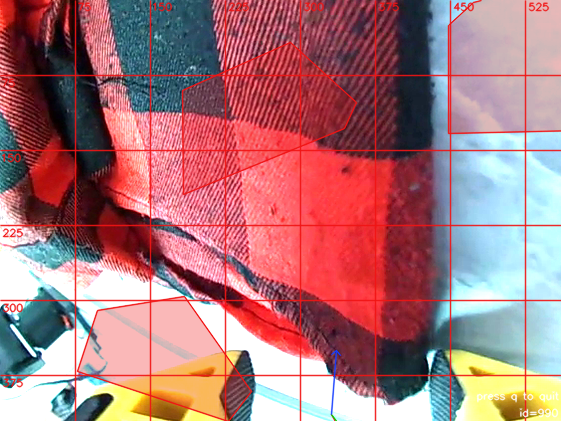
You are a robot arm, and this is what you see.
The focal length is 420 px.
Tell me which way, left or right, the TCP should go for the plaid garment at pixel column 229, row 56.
Left

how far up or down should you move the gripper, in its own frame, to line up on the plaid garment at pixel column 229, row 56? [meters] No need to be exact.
Up 0.07 meters

